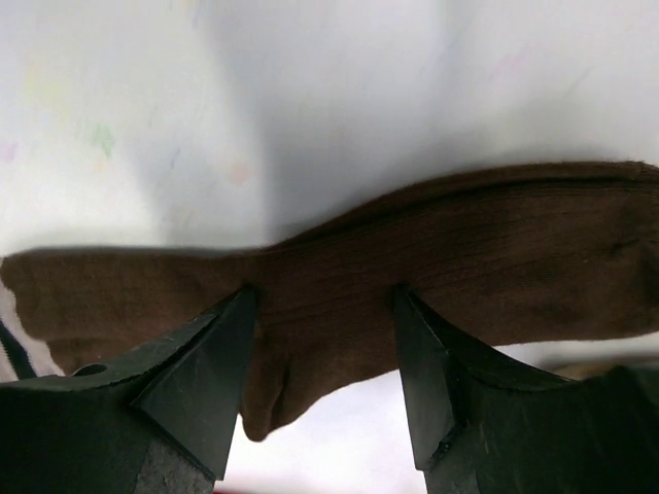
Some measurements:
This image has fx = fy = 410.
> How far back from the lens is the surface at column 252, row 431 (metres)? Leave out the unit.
0.184
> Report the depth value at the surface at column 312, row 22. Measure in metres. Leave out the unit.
0.095
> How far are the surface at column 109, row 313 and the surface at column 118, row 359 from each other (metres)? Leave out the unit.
0.078
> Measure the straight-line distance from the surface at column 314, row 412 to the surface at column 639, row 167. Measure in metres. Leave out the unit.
0.176
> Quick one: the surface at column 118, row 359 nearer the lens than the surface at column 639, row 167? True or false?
true
